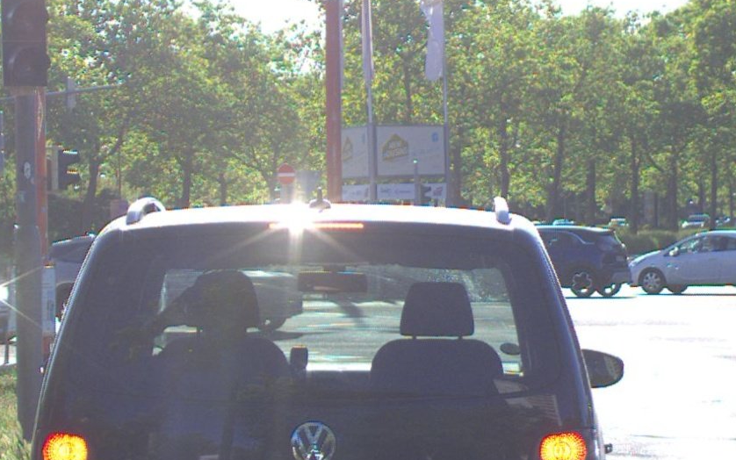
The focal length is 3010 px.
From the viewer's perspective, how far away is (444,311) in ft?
26.4

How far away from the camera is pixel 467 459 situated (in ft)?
26.2

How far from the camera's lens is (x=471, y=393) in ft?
31.4

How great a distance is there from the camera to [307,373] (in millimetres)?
9758

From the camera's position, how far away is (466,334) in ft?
26.4

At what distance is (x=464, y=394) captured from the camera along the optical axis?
26.3 ft

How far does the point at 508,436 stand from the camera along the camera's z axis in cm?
808

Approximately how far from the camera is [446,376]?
8071 millimetres
